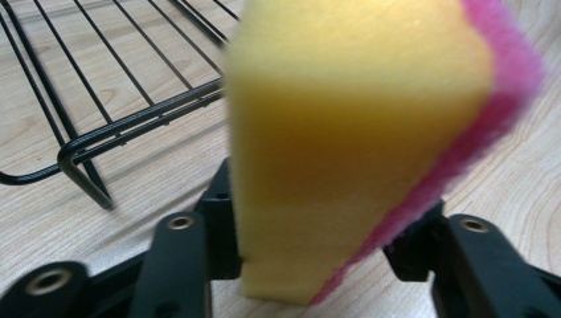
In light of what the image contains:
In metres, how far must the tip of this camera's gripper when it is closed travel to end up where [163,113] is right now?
0.06

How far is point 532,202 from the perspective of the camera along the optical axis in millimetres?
152

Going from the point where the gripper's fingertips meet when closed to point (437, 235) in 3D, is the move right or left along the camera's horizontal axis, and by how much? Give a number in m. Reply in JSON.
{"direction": "right", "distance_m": 0.030}

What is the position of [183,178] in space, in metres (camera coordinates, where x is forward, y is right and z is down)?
(0.141, -0.048, 0.009)

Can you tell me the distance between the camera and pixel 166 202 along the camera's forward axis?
0.436 feet

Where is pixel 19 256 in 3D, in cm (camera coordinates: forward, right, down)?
(11.4, -10.4, 3.9)

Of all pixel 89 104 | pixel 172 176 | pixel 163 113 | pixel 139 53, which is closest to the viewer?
pixel 163 113

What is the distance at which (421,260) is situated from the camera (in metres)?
0.08

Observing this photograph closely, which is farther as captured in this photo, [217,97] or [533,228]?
[533,228]

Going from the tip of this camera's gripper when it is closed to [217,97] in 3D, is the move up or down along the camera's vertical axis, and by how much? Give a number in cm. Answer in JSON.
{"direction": "up", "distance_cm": 3.4}

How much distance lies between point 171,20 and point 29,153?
0.13 metres

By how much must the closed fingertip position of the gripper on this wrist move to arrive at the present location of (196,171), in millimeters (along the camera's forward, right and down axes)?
(30, -52, -1)

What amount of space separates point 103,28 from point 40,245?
15.9 cm

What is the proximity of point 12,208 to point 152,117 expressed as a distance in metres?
0.08

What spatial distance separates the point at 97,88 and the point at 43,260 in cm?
10.2

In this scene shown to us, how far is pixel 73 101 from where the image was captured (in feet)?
0.53

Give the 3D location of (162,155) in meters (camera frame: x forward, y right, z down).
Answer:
(0.147, -0.061, -0.002)

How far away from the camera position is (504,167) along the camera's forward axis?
16.3 centimetres

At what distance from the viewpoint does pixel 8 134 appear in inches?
5.74

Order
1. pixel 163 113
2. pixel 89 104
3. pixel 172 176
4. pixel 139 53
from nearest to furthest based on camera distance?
pixel 163 113, pixel 172 176, pixel 89 104, pixel 139 53

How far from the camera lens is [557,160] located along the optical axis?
0.558 feet

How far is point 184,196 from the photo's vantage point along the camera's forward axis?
135 millimetres

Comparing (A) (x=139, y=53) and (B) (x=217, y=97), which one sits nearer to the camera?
(B) (x=217, y=97)

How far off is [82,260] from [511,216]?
20.0 cm

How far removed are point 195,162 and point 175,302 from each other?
105mm

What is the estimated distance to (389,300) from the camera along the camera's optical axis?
0.12 meters

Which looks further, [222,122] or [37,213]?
[222,122]
